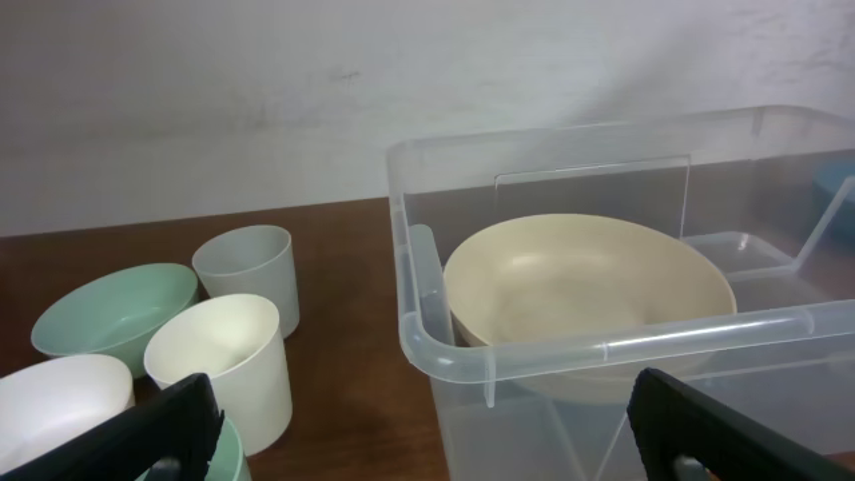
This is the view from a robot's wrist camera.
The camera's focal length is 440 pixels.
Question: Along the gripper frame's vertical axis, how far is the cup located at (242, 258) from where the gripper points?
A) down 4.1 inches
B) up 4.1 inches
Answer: A

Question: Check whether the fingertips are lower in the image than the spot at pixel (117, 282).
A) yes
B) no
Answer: A

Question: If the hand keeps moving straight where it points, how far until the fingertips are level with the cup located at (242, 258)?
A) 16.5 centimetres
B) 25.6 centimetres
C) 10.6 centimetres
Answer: B

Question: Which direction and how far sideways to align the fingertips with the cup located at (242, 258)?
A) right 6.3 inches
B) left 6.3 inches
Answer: B

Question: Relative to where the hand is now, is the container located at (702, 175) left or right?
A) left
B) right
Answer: B

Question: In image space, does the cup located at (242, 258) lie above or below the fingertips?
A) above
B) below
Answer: A

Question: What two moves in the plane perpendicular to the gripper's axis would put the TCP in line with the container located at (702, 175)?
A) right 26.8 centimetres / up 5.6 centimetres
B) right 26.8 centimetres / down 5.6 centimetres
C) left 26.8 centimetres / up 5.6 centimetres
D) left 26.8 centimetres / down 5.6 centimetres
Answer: B

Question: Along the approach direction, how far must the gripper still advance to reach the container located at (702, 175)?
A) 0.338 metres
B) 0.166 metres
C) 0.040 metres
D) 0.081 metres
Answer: A

